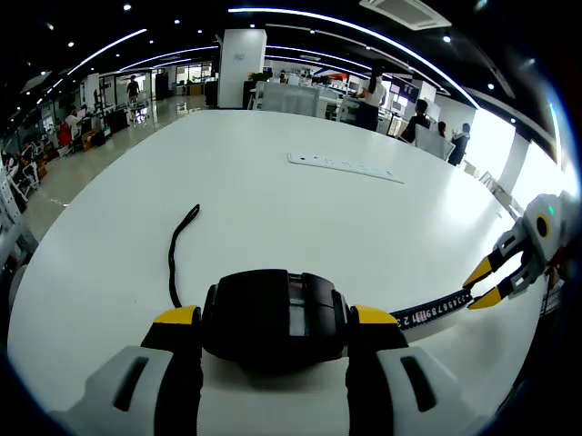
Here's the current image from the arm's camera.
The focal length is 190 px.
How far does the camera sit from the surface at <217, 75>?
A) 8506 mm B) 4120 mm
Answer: B
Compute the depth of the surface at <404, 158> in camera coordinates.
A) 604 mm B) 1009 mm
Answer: A
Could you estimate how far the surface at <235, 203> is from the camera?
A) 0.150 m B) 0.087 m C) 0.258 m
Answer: C
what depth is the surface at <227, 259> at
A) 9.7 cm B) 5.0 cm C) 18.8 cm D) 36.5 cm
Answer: C
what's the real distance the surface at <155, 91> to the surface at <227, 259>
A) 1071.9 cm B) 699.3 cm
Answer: B
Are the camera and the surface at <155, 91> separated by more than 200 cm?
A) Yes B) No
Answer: A
